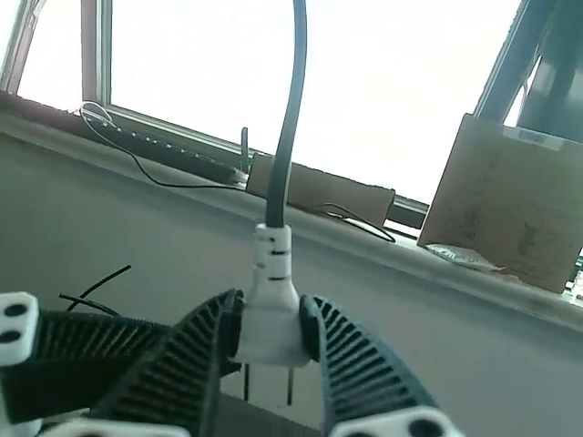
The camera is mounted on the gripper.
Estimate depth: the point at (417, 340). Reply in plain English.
That's 20.2 inches.

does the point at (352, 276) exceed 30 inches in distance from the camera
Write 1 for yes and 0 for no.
0

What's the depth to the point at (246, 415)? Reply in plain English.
About 19.1 inches.

